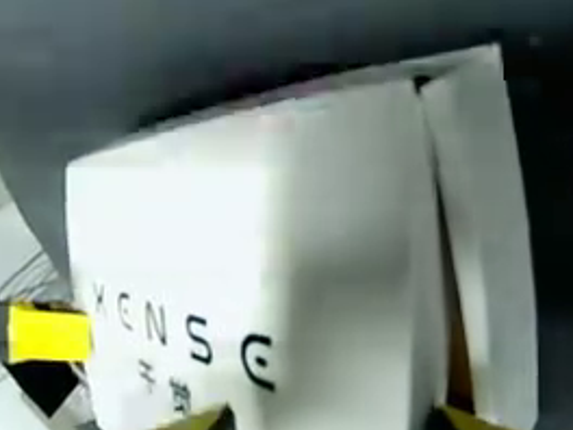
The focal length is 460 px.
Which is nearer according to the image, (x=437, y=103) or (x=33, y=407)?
(x=437, y=103)

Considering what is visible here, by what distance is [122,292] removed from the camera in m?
0.177

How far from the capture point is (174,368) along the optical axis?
5.98 inches

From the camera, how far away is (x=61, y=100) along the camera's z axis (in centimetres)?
29.0

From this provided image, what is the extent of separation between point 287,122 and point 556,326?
0.347 ft

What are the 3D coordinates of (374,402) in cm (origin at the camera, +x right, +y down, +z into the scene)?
(2.0, 4.3, 9.6)

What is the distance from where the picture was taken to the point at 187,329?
0.470ft

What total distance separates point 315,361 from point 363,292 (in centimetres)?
2.3

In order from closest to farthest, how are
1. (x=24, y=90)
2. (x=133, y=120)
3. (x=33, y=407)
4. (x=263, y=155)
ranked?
1. (x=263, y=155)
2. (x=133, y=120)
3. (x=24, y=90)
4. (x=33, y=407)

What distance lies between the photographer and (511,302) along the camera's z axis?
109 millimetres

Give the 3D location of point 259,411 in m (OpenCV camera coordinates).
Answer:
(-0.009, 0.056, 0.122)

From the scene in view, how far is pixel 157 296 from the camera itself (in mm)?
155

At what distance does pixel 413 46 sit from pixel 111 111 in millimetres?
189

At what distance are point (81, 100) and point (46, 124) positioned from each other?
9.5cm

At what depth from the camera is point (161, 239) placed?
15.0 cm

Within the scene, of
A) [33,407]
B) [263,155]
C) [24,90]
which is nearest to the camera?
[263,155]

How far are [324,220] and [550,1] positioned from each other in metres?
0.074

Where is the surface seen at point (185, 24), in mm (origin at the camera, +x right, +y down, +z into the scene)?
(-41, -76, 168)

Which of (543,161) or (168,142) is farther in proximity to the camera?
(168,142)

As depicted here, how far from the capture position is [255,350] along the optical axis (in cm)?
12.1

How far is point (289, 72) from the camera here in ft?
0.483

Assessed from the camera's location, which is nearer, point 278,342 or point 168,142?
point 278,342

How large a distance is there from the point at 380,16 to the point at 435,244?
6.5 cm
